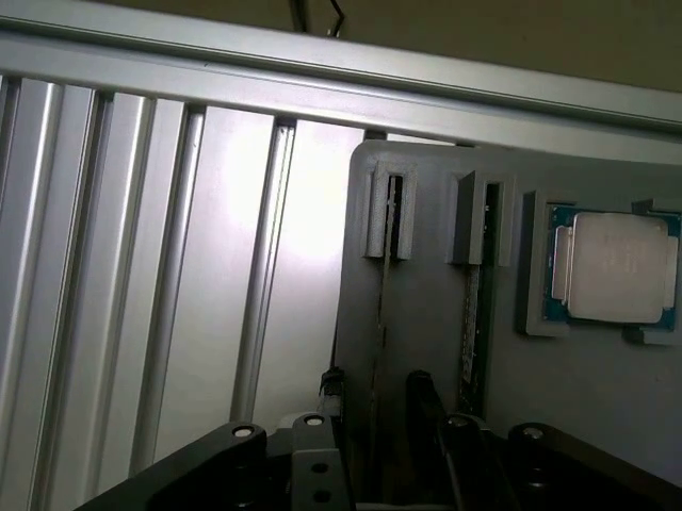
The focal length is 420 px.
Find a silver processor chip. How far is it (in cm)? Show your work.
Pixel: (616, 258)
Endpoints: (611, 320), (618, 214)
Apparent size = √((618 - 611)² + (320 - 214)²) = 106 px
True size ≈ 4.1 cm
Distance from the camera = focal length × true size / apparent size = 420 × 4.1 / 106 = 16.2 cm
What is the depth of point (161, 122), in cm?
18.0
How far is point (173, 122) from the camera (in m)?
0.18
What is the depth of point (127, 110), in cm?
17.9
